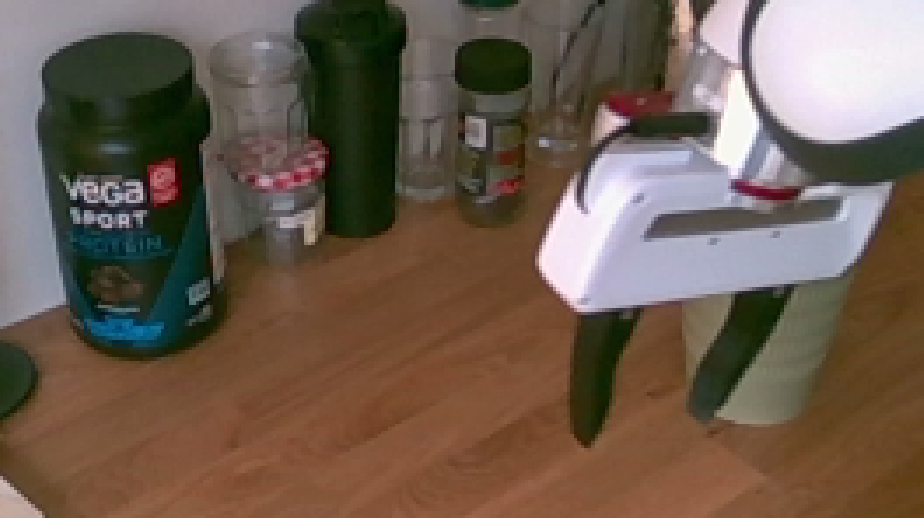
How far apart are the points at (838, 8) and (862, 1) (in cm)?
0.9
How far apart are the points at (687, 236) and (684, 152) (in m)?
0.041
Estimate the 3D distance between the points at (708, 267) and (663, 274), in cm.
3.0
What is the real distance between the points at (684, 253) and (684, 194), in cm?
3.7
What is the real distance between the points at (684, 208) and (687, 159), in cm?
2.3
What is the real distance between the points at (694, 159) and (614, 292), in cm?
7.3
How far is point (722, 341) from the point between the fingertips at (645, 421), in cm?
6.1
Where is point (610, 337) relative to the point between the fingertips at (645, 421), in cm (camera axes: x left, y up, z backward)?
3.1, 5.4, 6.9
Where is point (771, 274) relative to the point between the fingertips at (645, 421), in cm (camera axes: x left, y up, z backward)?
-5.5, 8.3, 4.5
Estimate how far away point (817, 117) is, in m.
0.508
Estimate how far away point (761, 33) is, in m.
0.521
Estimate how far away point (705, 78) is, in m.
0.652
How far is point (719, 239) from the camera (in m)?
0.680
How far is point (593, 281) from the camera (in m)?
0.649
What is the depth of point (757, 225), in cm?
69.3
